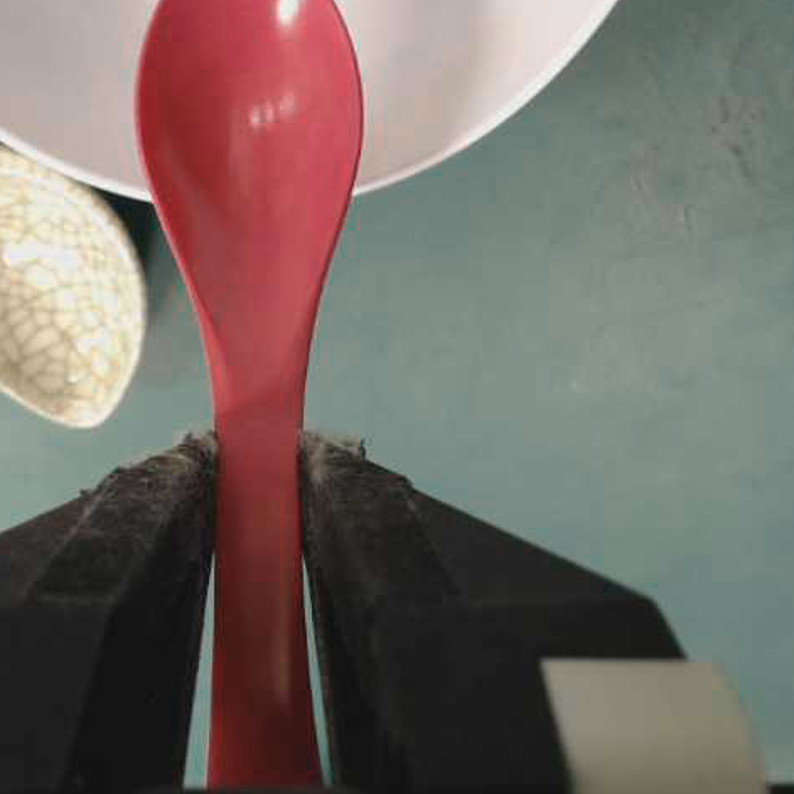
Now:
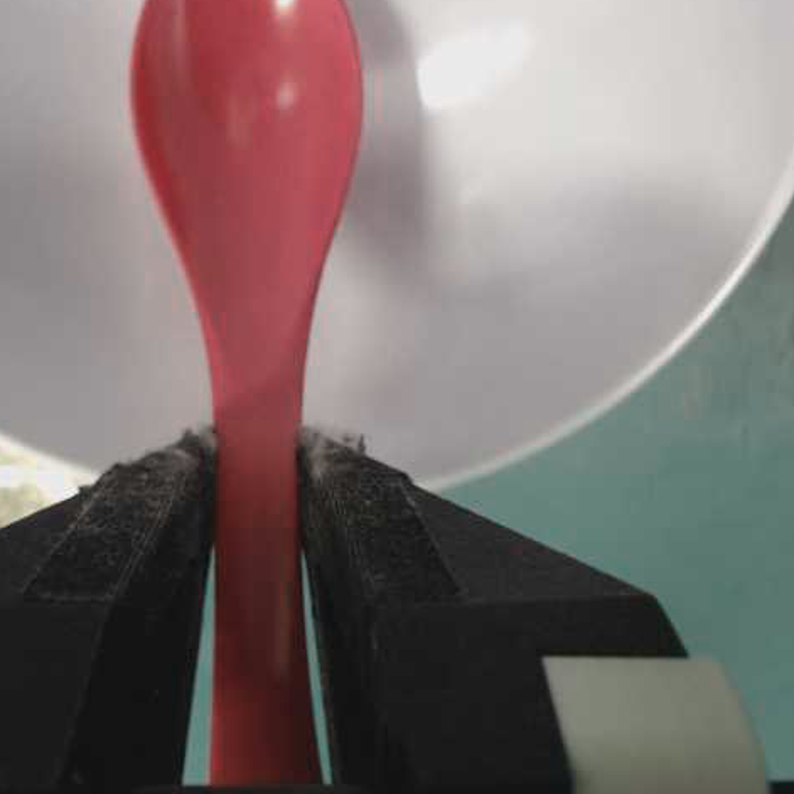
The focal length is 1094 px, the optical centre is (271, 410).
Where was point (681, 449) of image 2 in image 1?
[634, 227]
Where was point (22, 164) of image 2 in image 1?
out of view
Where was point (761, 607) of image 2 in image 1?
[713, 395]
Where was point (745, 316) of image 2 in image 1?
[684, 82]
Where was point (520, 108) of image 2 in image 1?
out of view
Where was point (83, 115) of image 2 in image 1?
out of view
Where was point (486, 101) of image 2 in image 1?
out of view
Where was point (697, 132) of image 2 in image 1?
out of view
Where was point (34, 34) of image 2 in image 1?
out of view
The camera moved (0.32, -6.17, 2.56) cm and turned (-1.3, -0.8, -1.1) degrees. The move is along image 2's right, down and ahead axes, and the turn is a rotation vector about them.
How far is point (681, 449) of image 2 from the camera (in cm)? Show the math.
In image 1: (634, 227)
Lens distortion: small
Corrected for the turn = (634, 227) rotated by (1.3, 0.8, 1.1) degrees = (656, 208)
Disparity in y = 208 - 449 = -241 px
Pixels from centre = 208 - 410 = -202 px
Depth = (focal length * move down - pixels from centre * move ahead) / disparity = (1094 * (-6.17) - (-202) * 2.56) / (-241) = (-6749.98 - (-517.12)) / (-241) = -6232.86 / (-241) = 25.9 cm
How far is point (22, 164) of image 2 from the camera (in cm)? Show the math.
In image 1: out of view, so can't triangulate
Estimated depth ~ 19.2 cm
